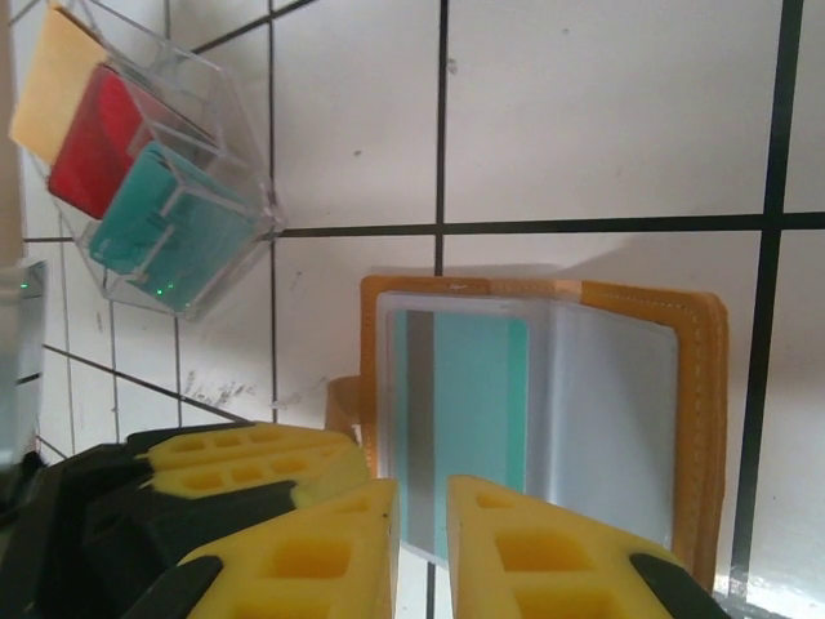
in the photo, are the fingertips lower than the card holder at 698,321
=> Yes.
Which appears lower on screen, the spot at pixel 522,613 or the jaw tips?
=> The spot at pixel 522,613 is lower in the shot.
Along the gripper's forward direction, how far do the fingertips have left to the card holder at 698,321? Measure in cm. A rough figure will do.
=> About 5 centimetres, forward only.
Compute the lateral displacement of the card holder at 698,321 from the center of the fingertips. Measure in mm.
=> Something like 70 millimetres to the right.
